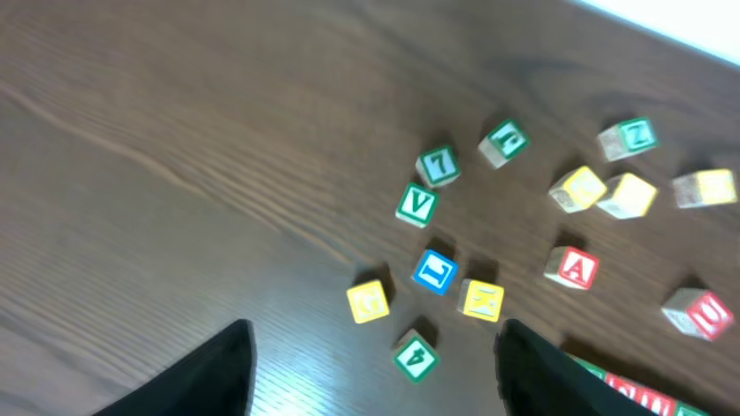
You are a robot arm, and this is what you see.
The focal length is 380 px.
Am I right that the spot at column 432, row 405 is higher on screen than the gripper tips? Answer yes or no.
no
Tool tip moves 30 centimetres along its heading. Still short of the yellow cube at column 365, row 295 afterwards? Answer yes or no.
no
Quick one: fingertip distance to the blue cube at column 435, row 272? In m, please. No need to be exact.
0.24 metres
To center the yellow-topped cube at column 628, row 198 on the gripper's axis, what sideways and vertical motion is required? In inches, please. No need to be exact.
right 9 inches and down 3 inches
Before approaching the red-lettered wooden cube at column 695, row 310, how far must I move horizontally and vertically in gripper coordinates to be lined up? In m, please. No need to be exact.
right 0.28 metres and down 0.15 metres
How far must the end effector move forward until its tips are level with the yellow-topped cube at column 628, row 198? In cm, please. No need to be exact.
23 centimetres
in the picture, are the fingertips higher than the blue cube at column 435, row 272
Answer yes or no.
no
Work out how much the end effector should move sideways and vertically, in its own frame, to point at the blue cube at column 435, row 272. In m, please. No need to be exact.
right 0.05 metres and down 0.12 metres
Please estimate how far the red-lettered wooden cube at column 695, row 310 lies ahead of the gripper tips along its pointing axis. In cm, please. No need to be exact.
18 centimetres
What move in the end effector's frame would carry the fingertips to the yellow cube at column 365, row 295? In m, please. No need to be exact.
left 0.01 metres, down 0.14 metres and forward 0.19 metres
